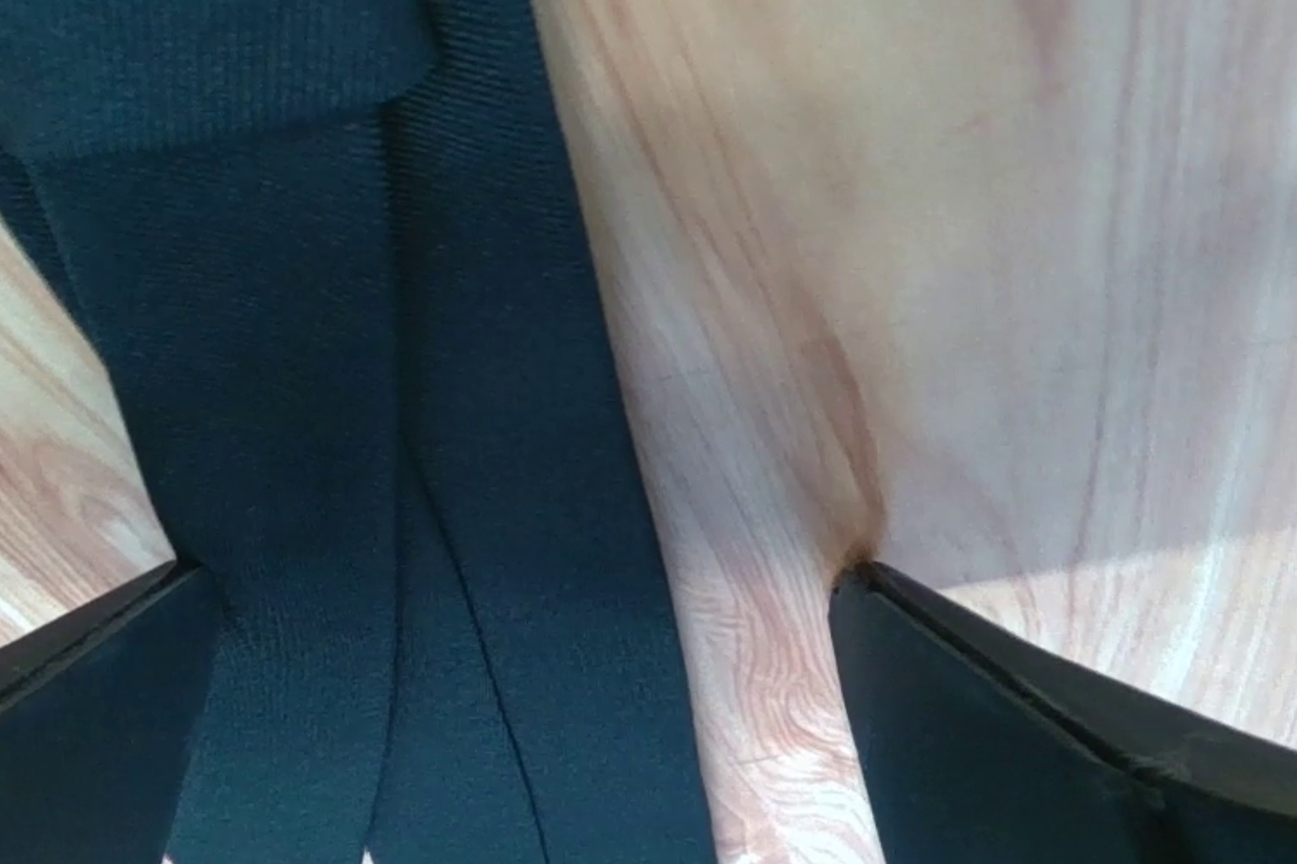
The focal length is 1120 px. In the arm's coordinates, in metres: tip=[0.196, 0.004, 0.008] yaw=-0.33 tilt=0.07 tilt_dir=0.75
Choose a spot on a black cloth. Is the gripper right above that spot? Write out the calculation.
Black cloth: pixel (206, 16)
Going straight down, the gripper lands at: (513, 575)
Gap right in the image ~ -0.023 m
Gap up in the image ~ 0.080 m
Image right, in the arm's axes = (cos(yaw), sin(yaw)) = (cos(-0.33), sin(-0.33)) = (0.946, -0.324)
Image up, in the arm's axes = (-sin(yaw), cos(yaw)) = (0.324, 0.946)
Move = gap right * image right + gap up * image up = -0.023 * (0.946, -0.324) + 0.080 * (0.324, 0.946) = (0.004, 0.083) m
Target = tip + move = (0.196, 0.004) + (0.004, 0.083) = (0.200, 0.087) m
Distance to move = sqrt(0.004**2 + 0.083**2) = 0.083 m
Lined up (within 0.02 m)? 0.083 >= 0.02, so no
